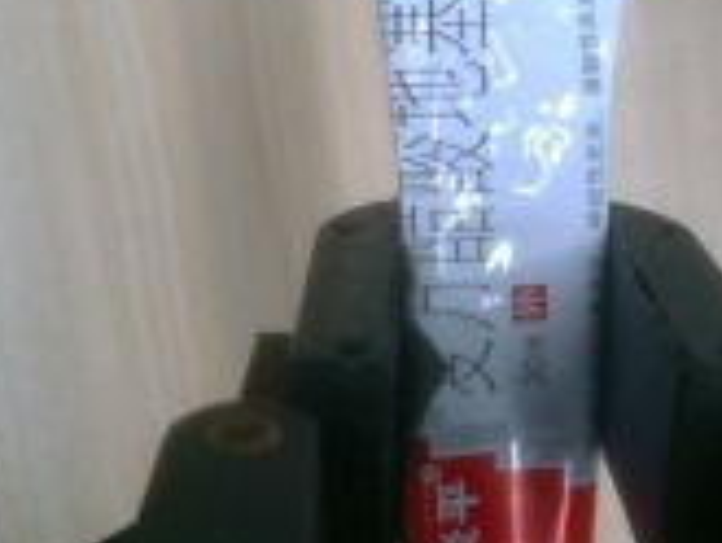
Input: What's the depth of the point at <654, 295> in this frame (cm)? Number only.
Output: 8.2
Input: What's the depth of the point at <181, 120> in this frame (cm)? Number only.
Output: 20.3
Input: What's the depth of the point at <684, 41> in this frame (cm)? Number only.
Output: 20.2
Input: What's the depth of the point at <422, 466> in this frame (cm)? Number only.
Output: 9.2
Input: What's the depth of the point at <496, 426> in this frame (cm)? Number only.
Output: 9.0
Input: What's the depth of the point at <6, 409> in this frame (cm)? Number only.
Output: 21.4
